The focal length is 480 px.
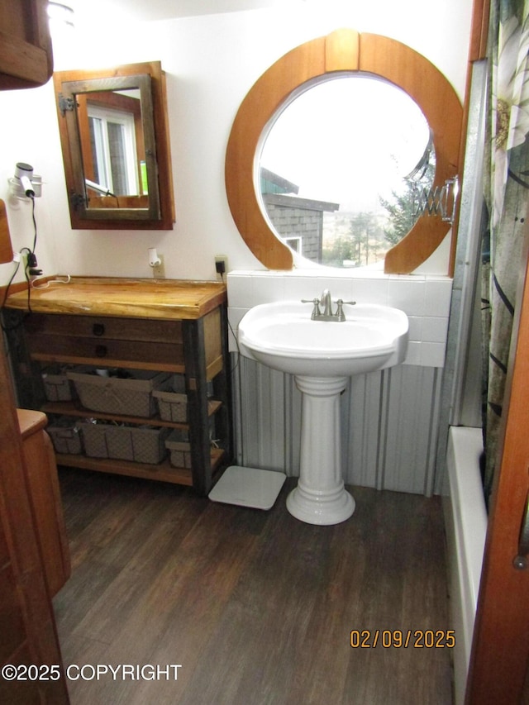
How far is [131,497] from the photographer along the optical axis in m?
2.25

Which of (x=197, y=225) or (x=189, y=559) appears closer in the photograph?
(x=189, y=559)

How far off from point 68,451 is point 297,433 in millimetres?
1148

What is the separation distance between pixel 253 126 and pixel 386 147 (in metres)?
0.58

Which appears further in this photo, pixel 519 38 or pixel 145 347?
pixel 145 347

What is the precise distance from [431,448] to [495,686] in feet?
4.29

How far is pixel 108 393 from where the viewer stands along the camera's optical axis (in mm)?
2211

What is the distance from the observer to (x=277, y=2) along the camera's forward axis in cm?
186

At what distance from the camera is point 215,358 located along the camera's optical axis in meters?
2.20

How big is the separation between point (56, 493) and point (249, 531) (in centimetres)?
84

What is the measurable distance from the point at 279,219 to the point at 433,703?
6.15ft

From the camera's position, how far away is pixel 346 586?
1724 millimetres

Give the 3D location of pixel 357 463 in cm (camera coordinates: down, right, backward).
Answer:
(54, 45, -232)

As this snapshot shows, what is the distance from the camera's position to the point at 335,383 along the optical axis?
74.6 inches

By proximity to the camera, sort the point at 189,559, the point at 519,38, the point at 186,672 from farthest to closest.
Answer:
the point at 189,559
the point at 186,672
the point at 519,38

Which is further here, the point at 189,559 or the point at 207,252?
the point at 207,252

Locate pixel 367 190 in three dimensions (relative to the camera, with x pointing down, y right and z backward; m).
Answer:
(-0.70, 0.44, -2.05)

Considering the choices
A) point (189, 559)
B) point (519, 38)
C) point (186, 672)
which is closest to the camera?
point (519, 38)

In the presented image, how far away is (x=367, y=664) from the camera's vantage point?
4.71ft

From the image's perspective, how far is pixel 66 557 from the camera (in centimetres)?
157

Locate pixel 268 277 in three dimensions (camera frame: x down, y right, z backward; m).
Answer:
(-0.34, 0.02, -2.14)

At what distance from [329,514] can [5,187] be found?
2130mm

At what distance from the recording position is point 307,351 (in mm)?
1640
